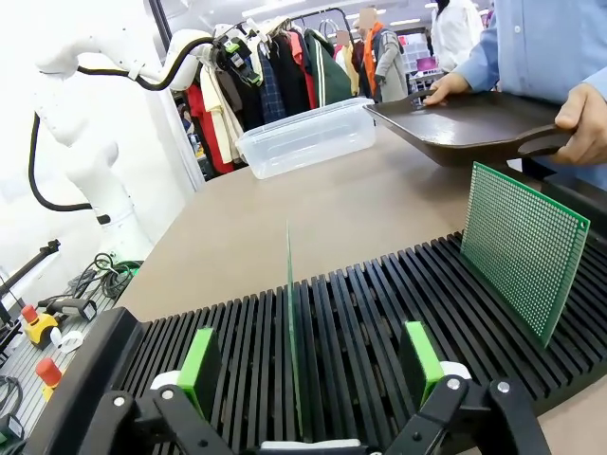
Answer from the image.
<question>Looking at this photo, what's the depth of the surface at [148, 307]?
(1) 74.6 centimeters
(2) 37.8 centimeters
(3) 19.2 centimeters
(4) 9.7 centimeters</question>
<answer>2</answer>
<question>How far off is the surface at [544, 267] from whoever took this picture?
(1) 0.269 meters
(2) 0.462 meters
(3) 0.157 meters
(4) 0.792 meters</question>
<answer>3</answer>
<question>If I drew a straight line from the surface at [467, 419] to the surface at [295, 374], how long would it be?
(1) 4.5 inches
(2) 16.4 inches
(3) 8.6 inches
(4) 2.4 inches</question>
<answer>1</answer>
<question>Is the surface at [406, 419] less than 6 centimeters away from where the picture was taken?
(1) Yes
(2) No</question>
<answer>2</answer>
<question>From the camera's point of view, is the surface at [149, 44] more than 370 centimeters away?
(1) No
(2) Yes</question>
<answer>1</answer>
